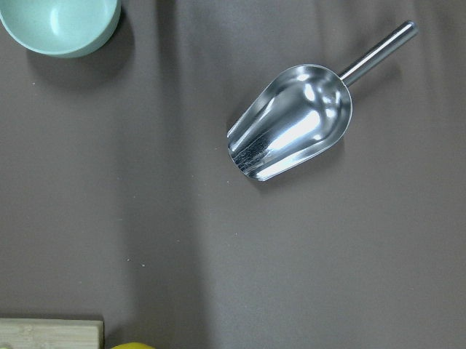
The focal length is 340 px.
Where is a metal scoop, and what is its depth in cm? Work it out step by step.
Location: (292, 123)
Edge pixels: (296, 65), (350, 119)
Size in pixels = sqrt((350 - 296)^2 + (119 - 65)^2) = 76 px
Physical size ≈ 8.4 cm
Depth = focal length * physical size / size in pixels = 340 * 8.4 / 76 = 37.6 cm
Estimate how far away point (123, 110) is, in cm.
41.3
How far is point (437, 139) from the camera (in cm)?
40.3
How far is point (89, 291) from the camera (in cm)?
40.8
